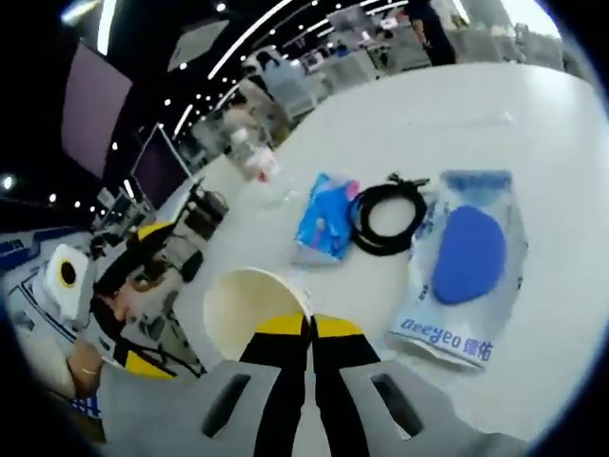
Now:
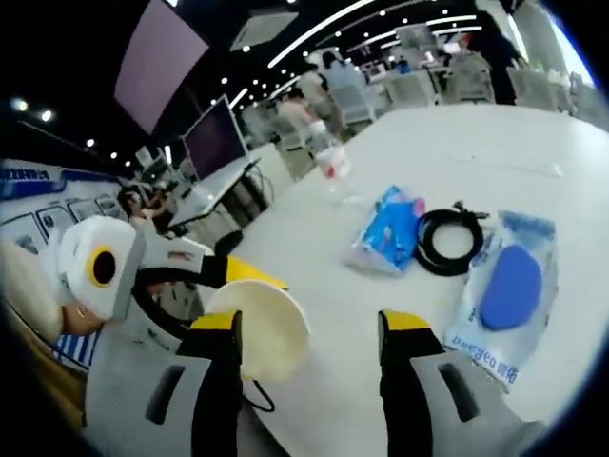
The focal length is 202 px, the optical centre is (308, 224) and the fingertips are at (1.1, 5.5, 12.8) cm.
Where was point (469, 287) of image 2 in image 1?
[415, 262]
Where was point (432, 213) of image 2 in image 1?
[365, 193]
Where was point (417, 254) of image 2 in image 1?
[356, 238]
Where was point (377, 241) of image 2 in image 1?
[309, 235]
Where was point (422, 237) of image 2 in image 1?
[359, 220]
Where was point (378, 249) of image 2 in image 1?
[310, 244]
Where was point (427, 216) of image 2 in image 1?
[361, 197]
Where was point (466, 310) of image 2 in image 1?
[416, 289]
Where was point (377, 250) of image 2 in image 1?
[309, 245]
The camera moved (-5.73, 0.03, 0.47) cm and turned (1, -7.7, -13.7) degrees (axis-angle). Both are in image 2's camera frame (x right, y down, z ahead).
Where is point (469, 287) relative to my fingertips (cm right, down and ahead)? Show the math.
Same point in image 1: (415, 262)
Lens distortion: too large to triangulate
Depth: about 15.9 cm
Right of the camera: about 17.4 cm
Down from the camera: about 6.8 cm
Offset = (right, down, depth) - fingertips = (17.4, 6.8, 15.9) - (1.1, 5.5, 12.8) = (16.3, 1.3, 3.1) cm
Between the fingers? no
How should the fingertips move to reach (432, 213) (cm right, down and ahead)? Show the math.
Same point in image 1: (365, 193)
Lens distortion: too large to triangulate
Depth: about 25.5 cm
Right of the camera: about 18.1 cm
Down from the camera: about -1.6 cm
Offset = (right, down, depth) - fingertips = (18.1, -1.6, 25.5) - (1.1, 5.5, 12.8) = (17.0, -7.1, 12.7) cm
Between the fingers? no
